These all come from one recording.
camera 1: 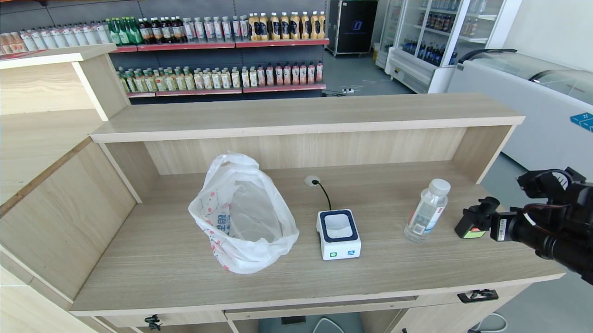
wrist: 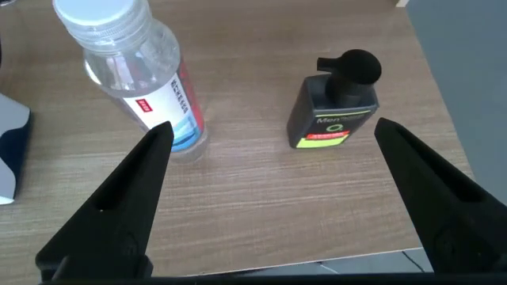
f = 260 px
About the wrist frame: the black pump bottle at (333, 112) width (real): 72 mm
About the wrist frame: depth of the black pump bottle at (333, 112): 240 mm
